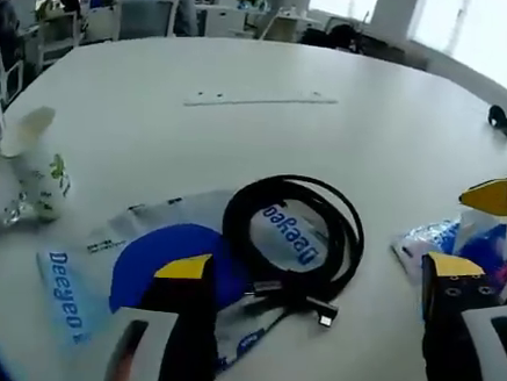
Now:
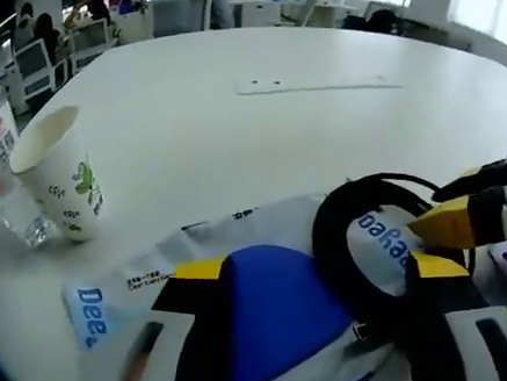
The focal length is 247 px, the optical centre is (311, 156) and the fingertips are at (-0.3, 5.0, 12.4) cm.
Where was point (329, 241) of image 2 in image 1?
[235, 223]
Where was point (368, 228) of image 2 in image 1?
[270, 216]
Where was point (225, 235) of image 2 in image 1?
[161, 215]
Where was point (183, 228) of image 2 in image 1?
[130, 208]
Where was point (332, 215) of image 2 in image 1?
[240, 205]
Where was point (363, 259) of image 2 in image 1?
[262, 240]
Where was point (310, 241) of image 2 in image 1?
[221, 223]
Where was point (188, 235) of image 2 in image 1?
[133, 213]
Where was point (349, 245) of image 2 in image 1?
[251, 229]
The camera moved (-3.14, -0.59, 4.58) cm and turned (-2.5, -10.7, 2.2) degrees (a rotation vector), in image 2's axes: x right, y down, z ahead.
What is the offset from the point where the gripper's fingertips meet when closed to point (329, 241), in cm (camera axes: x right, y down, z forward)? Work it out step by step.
In image 1: (235, 223)
Lens distortion: too large to triangulate
Estimated depth ≈ 13.6 cm
Right of the camera ≈ 1.0 cm
Down from the camera ≈ 4.9 cm
From the fingertips = (right, down, depth) - fingertips = (1.0, 4.9, 13.6) - (-0.3, 5.0, 12.4) = (1.3, -0.1, 1.2) cm
Between the fingers? maybe
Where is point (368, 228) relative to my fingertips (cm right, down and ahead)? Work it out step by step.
In image 1: (270, 216)
Lens distortion: too large to triangulate
Estimated depth ≈ 15.1 cm
Right of the camera ≈ 3.6 cm
Down from the camera ≈ 4.6 cm
From the fingertips = (right, down, depth) - fingertips = (3.6, 4.6, 15.1) - (-0.3, 5.0, 12.4) = (3.9, -0.4, 2.7) cm
Between the fingers? no
